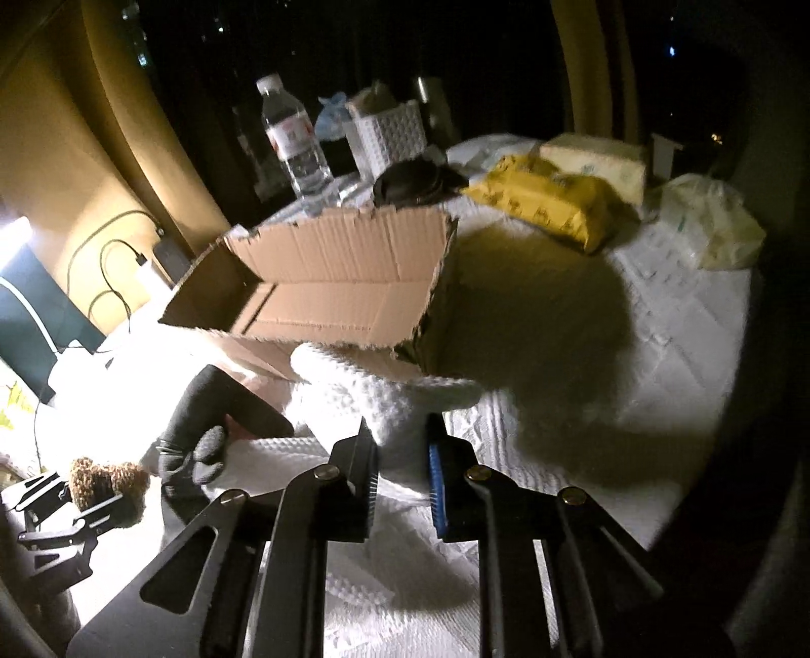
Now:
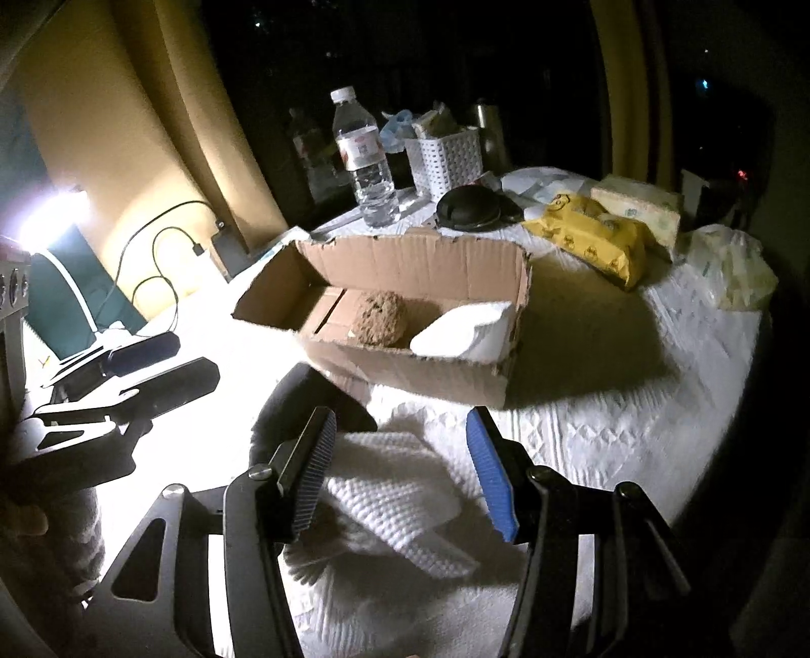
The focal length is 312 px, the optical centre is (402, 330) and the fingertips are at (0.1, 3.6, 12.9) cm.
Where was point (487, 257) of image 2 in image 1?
[411, 229]
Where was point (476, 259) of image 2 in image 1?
[400, 233]
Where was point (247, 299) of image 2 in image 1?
[177, 304]
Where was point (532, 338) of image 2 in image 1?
[476, 316]
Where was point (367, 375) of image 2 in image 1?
[282, 373]
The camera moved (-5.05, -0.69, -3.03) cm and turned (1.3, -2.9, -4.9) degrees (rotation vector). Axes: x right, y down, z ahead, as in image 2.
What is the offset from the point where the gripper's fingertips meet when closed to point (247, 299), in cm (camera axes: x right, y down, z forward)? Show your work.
Match in image 1: (177, 304)
Lens distortion: too large to triangulate
Estimated depth ≈ 29.6 cm
Right of the camera ≈ -16.2 cm
Down from the camera ≈ -3.3 cm
From the fingertips = (right, down, depth) − fingertips = (-16.2, -3.3, 29.6) − (0.1, 3.6, 12.9) = (-16.3, -6.9, 16.7) cm
Between the fingers? no
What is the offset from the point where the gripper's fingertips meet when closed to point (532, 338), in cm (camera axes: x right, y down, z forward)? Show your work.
Match in image 1: (476, 316)
Lens distortion: too large to triangulate
Estimated depth ≈ 26.0 cm
Right of the camera ≈ 11.6 cm
Down from the camera ≈ 0.7 cm
From the fingertips = (right, down, depth) − fingertips = (11.6, 0.7, 26.0) − (0.1, 3.6, 12.9) = (11.5, -2.9, 13.1) cm
Between the fingers? no
